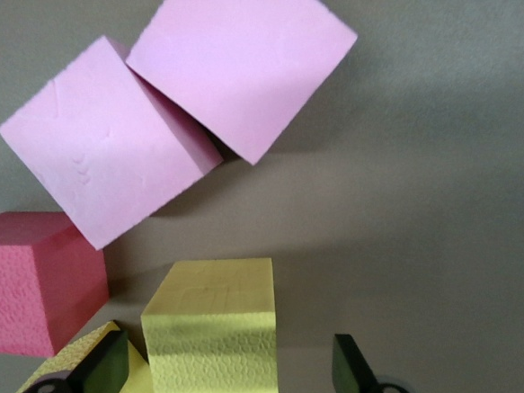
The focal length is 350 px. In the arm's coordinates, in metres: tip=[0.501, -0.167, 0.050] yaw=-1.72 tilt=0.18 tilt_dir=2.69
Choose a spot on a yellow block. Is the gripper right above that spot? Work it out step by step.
Yellow block: pixel (208, 319)
Spot straight below the gripper: (230, 351)
Offset right in the picture: about -0.008 m
Offset up in the picture: about 0.021 m
Picture right, in the arm's axes = (cos(yaw), sin(yaw)) = (cos(-1.72), sin(-1.72)) = (-0.149, -0.989)
Picture up, in the arm's axes = (-sin(yaw), cos(yaw)) = (0.989, -0.149)
Move = offset right * picture right + offset up * picture up = -0.008 * (-0.149, -0.989) + 0.021 * (0.989, -0.149) = (0.022, 0.005) m
New position = tip + move = (0.501, -0.167) + (0.022, 0.005) = (0.523, -0.162) m
Distance to move = sqrt(0.022^2 + 0.005^2) = 0.023 m
Lined up (within 0.02 m)? 0.023 >= 0.02, so no
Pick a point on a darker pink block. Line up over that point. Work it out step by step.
Darker pink block: pixel (35, 285)
Spot straight below the gripper: (230, 351)
Offset right in the picture: about -0.089 m
Offset up in the picture: about 0.034 m
Picture right, in the arm's axes = (cos(yaw), sin(yaw)) = (cos(-1.72), sin(-1.72)) = (-0.149, -0.989)
Picture up, in the arm's axes = (-sin(yaw), cos(yaw)) = (0.989, -0.149)
Move = offset right * picture right + offset up * picture up = -0.089 * (-0.149, -0.989) + 0.034 * (0.989, -0.149) = (0.047, 0.083) m
New position = tip + move = (0.501, -0.167) + (0.047, 0.083) = (0.548, -0.084) m
Distance to move = sqrt(0.047^2 + 0.083^2) = 0.095 m
Lined up before moving (within 0.02 m)? 0.095 >= 0.02, so no
